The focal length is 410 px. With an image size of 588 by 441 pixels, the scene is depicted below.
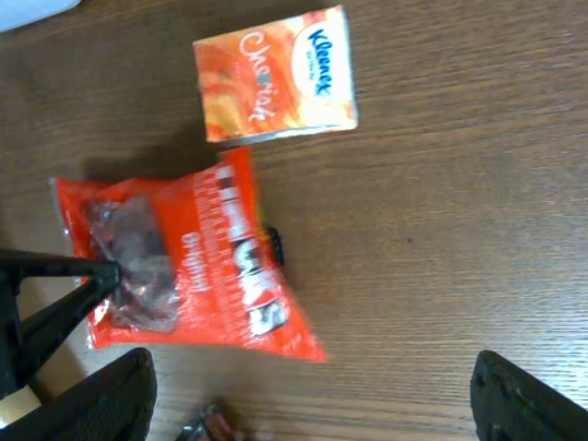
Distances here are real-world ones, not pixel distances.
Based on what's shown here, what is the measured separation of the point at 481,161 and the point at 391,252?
65mm

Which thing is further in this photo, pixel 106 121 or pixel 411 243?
pixel 106 121

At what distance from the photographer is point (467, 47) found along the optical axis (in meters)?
0.20

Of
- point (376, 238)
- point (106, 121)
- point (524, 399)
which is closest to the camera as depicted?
point (524, 399)

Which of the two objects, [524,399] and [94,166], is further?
[94,166]

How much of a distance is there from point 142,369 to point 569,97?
0.686 feet

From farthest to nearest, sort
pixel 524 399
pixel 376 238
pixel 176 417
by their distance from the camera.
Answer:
pixel 176 417, pixel 376 238, pixel 524 399

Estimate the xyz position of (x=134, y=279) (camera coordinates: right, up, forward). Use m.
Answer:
(-0.086, -0.032, 0.226)

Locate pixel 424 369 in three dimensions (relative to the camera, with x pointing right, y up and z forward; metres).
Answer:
(0.073, -0.084, 0.227)

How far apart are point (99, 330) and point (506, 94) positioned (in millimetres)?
262

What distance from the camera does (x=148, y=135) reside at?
0.25 m

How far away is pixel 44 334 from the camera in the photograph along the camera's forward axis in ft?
0.67

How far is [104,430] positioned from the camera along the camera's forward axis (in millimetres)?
75

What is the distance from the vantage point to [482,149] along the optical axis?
0.657ft

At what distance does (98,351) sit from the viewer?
290mm

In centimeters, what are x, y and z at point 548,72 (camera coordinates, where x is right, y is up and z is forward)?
(12.0, 7.0, 18.7)

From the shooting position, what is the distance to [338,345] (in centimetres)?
23.9

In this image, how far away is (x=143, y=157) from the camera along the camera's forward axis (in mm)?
255

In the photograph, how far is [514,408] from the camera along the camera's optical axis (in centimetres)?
7.3

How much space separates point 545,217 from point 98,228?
0.24m

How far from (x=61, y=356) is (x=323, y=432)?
0.19 metres

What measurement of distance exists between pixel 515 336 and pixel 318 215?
0.403 ft

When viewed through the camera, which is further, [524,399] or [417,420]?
[417,420]
